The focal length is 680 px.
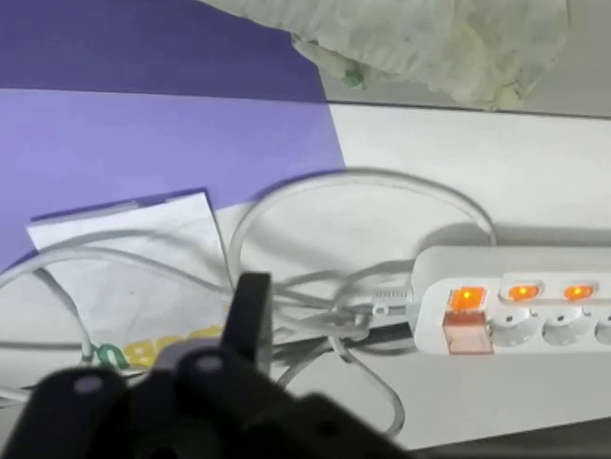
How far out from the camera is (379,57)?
0.384m

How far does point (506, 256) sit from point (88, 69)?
1.011 ft

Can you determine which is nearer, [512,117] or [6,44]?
[6,44]

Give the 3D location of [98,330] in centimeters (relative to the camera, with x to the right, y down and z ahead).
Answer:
(-15.8, 7.7, 52.7)

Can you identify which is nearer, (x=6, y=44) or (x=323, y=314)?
(x=6, y=44)

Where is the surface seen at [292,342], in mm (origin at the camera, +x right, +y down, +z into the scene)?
(-10, 93, 563)

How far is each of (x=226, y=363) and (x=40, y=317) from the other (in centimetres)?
45.8

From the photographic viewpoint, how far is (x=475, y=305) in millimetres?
488

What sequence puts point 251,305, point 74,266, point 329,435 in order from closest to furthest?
1. point 329,435
2. point 251,305
3. point 74,266

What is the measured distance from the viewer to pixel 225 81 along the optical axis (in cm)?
42.6

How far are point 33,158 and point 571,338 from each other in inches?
16.00

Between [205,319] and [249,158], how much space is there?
140 millimetres

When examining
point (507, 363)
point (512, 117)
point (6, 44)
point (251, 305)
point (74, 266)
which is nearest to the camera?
point (251, 305)

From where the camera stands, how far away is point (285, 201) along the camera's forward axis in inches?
18.82

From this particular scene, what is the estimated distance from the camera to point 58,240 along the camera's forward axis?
481 mm

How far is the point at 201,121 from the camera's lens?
1.445 ft

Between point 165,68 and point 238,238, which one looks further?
point 238,238

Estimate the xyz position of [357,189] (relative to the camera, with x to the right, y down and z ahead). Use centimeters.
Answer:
(3.6, -2.8, 47.4)

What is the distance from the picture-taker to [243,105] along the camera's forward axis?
0.436 metres

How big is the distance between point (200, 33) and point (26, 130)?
130 mm

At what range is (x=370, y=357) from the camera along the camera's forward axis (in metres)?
0.574

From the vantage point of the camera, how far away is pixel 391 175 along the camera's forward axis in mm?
469

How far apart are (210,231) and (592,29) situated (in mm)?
285
